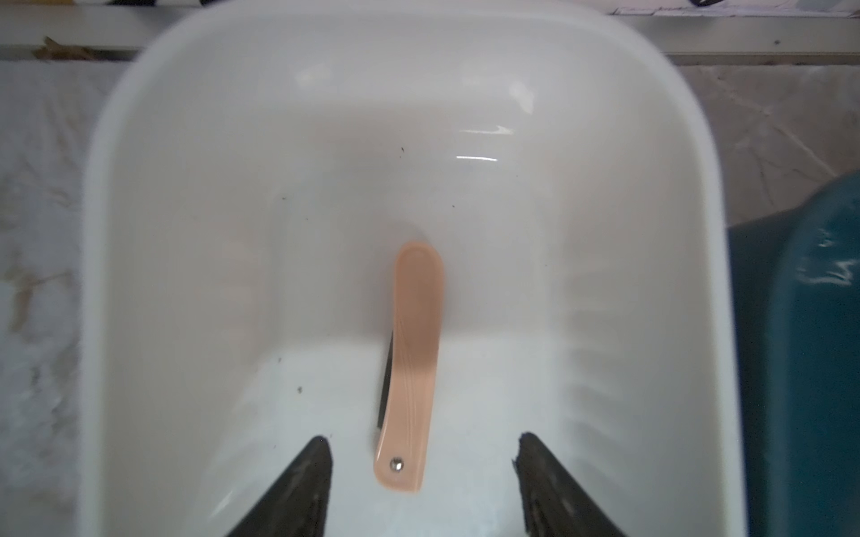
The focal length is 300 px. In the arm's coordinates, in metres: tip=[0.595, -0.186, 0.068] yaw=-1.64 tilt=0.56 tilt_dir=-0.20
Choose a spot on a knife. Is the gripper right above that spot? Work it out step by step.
Knife: at (412, 362)
Spot straight below the gripper: (419, 415)
Gap right in the image ≈ -0.002 m
Gap up in the image ≈ 0.020 m
Image right, in the arm's axes = (cos(yaw), sin(yaw)) = (cos(-1.64), sin(-1.64)) = (-0.069, -0.998)
Image up, in the arm's axes = (-sin(yaw), cos(yaw)) = (0.998, -0.069)
Move = gap right × image right + gap up × image up = -0.002 × (-0.069, -0.998) + 0.020 × (0.998, -0.069) = (0.020, 0.001) m
Goal = tip + move = (0.595, -0.186) + (0.020, 0.001) = (0.615, -0.185) m
Distance to move = √(0.020² + 0.001²) = 0.02002 m
Lined up (within 0.02 m)? 0.02002 ≥ 0.02, so no
